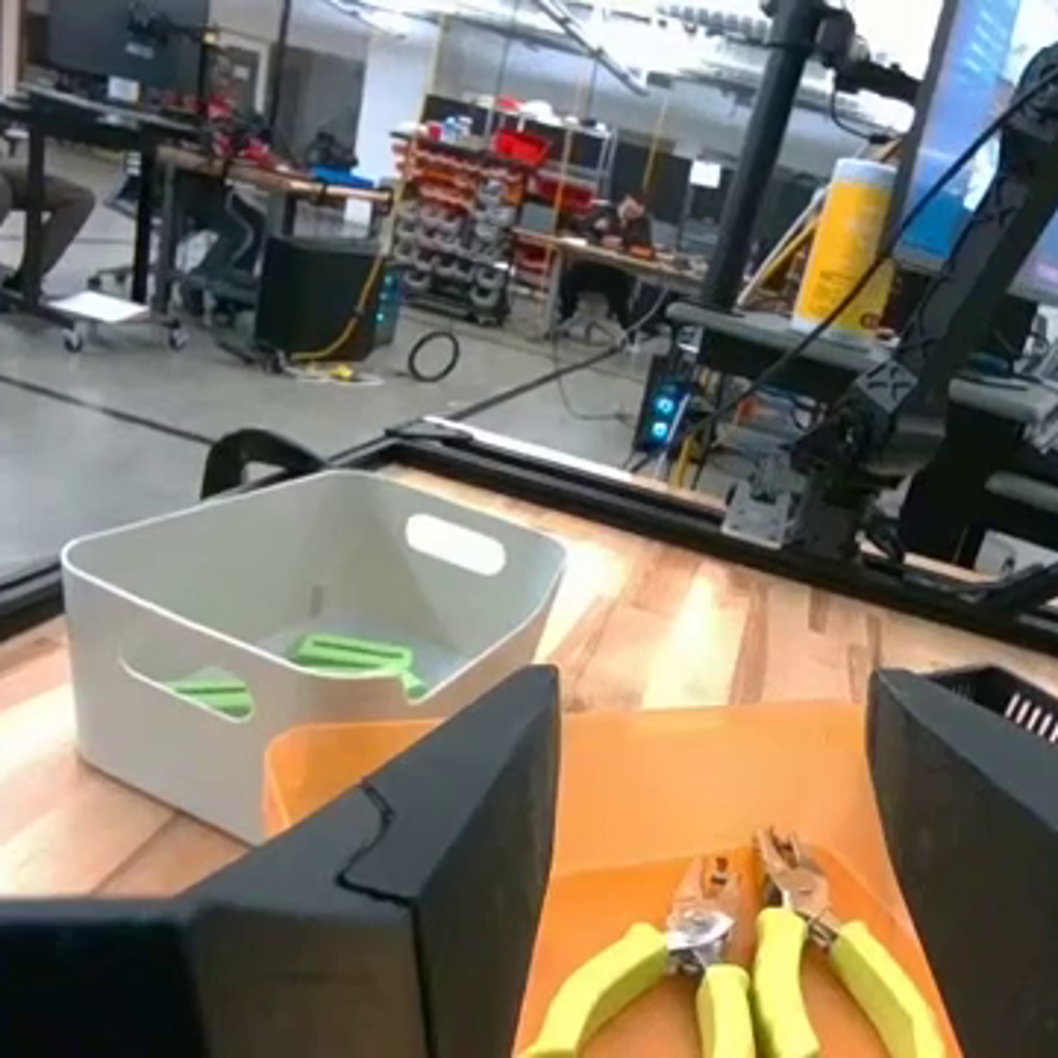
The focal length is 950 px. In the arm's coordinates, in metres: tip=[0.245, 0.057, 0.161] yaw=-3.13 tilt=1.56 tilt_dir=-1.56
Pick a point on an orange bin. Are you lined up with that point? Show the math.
Orange bin: pixel (689, 777)
Going straight down, the gripper lands: below the image
Error right in the image ≈ 0.055 m
Error up in the image ≈ 0.235 m
Image right, in the arm's axes = (cos(yaw), sin(yaw)) = (cos(-3.13), sin(-3.13)) = (-1.000, -0.012)
Image up, in the arm's axes = (-sin(yaw), cos(yaw)) = (0.012, -1.000)
Move = error right * image right + error up * image up = 0.055 * (-1.000, -0.012) + 0.235 * (0.012, -1.000) = (-0.052, -0.236) m
Target = tip + move = (0.245, 0.057) + (-0.052, -0.236) = (0.193, -0.179) m
Distance to move = sqrt((-0.052)^2 + (-0.236)^2) = 0.242 m
Lined up (within 0.02 m)? 0.242 >= 0.02, so no
